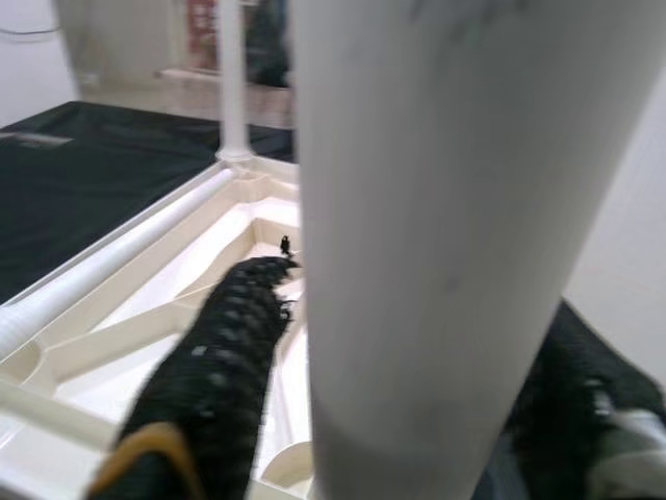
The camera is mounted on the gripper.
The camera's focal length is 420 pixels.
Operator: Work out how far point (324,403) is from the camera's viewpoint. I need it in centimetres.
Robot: It's about 6.5 centimetres away.
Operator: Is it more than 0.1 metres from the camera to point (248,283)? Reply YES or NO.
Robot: NO.
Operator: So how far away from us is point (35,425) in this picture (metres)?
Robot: Point (35,425) sits about 0.298 metres away.
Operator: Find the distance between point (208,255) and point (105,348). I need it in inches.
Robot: It comes to 6.6 inches.
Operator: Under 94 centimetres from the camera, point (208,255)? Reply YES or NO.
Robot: YES.
